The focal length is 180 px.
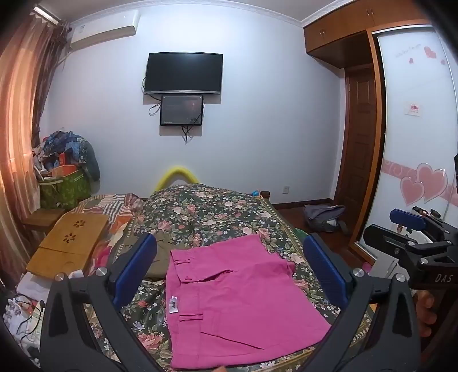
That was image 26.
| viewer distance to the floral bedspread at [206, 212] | 0.81 metres |
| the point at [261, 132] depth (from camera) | 1.79 metres |
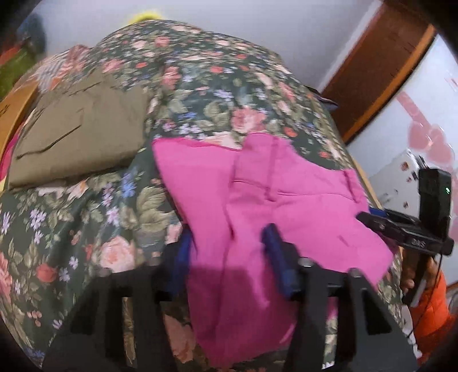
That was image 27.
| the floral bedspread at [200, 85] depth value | 0.25 metres |
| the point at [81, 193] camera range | 0.13 metres |
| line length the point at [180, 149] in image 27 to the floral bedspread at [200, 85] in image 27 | 0.16 metres |
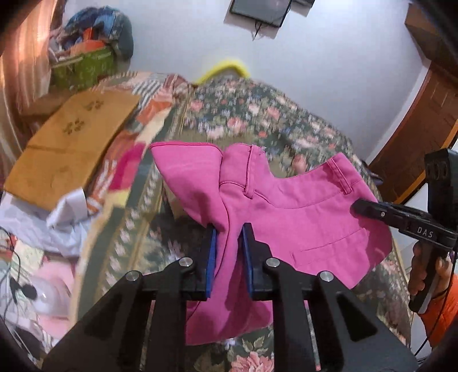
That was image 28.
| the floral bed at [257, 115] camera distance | 0.54 metres |
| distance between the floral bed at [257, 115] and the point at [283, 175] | 0.28 metres |
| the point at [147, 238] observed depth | 0.18 metres |
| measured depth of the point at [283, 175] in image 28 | 0.35 metres |
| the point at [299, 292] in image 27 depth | 0.06 metres |
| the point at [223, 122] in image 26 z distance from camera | 1.66 metres |
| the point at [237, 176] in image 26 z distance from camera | 1.88 metres |
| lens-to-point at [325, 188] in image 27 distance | 0.16 metres |
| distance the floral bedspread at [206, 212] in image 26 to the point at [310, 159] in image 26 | 1.74 metres |
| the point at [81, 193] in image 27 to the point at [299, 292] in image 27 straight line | 0.20 metres |
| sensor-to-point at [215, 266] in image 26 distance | 0.45 metres |
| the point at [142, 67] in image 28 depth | 1.10 metres |
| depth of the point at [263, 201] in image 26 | 0.91 metres |
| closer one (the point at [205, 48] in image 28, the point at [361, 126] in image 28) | the point at [205, 48] in image 28 |
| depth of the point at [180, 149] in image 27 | 0.15 metres |
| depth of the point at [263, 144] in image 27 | 0.16 metres |
